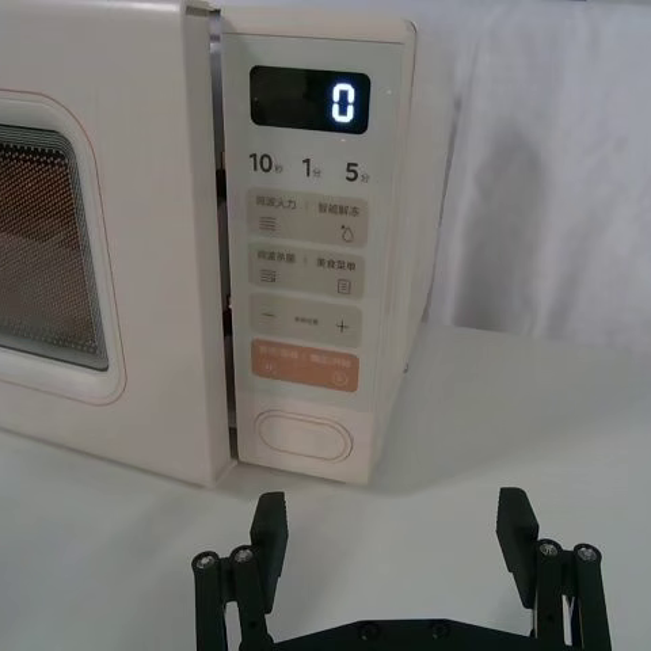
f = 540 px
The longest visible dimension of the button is 57 millimetres.
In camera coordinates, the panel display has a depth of 223 millimetres.
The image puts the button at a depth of 305 millimetres.
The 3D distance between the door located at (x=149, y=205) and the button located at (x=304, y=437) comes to 148 millimetres.
